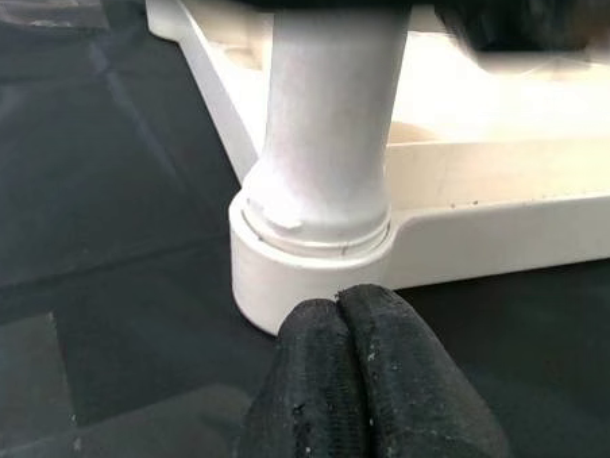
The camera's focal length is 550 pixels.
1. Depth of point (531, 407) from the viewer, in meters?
About 0.17 m.
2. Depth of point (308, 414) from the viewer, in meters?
About 0.06 m.
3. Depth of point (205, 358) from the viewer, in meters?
About 0.18 m.
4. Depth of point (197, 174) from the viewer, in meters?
About 0.27 m.
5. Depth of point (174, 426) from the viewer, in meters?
About 0.16 m.
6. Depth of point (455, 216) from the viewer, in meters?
About 0.19 m.
